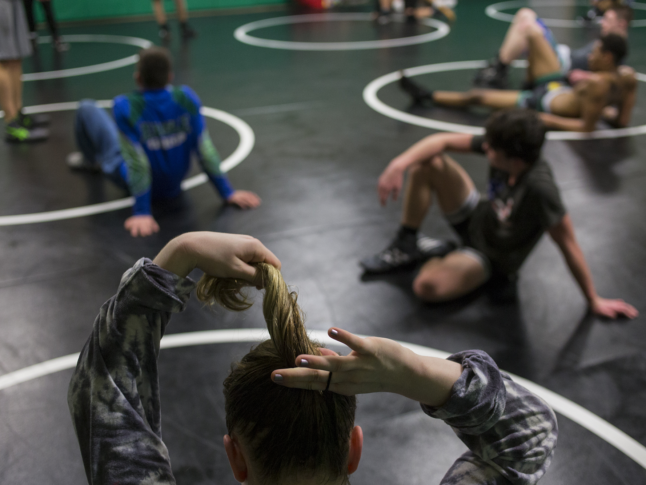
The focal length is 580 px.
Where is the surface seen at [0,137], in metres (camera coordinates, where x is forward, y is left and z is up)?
(4.66, 2.58, 0.84)

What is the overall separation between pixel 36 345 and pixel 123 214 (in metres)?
1.22

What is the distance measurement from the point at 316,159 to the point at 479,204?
1.65 m

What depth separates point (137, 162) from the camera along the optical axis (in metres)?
3.23

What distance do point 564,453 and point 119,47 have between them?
24.5 ft

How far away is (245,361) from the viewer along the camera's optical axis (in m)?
0.96

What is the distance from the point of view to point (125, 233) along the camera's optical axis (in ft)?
10.6

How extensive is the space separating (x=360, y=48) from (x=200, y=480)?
21.2 ft

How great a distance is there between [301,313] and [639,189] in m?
3.32

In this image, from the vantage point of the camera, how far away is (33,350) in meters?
2.36

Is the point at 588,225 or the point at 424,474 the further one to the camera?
the point at 588,225

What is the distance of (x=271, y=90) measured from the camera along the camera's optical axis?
5.73 meters

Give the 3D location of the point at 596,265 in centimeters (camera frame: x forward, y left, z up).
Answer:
(293, -138, -12)

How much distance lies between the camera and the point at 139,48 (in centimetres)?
756

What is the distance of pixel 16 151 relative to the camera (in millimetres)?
4385

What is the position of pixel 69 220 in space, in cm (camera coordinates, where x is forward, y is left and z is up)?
(340, 148, 13)

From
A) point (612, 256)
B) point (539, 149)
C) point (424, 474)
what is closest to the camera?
point (424, 474)

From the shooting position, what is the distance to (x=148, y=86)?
3.28 m

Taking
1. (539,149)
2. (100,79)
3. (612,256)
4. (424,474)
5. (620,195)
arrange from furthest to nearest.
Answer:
(100,79), (620,195), (612,256), (539,149), (424,474)

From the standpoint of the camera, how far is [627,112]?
15.2ft

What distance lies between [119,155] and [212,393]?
81.8 inches

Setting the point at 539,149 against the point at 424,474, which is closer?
the point at 424,474

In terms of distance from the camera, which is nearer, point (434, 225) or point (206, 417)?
point (206, 417)
